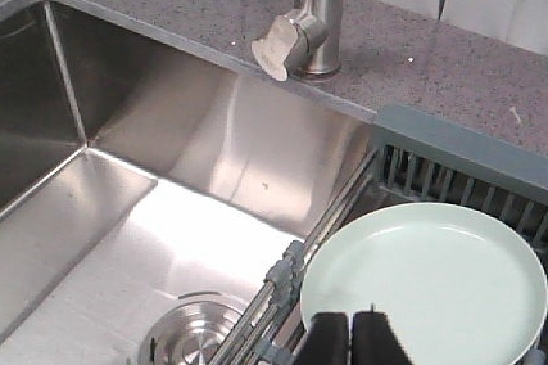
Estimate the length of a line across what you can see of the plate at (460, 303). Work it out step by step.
Real size ~ 17.5 cm
Endpoints: (332, 236), (533, 341)
Size in pixels = sqrt((533 - 332)**2 + (341 - 236)**2) = 227 px
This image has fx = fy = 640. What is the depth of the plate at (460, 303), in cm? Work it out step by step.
Distance = focal length * real size / size in pixels = 640 * 17.5 / 227 = 49.3 cm
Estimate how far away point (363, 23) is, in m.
0.646
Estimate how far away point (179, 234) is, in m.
0.696
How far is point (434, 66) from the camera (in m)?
0.608
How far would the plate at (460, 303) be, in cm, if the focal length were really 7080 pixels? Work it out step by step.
Distance = focal length * real size / size in pixels = 7080 * 17.5 / 227 = 545.8 cm
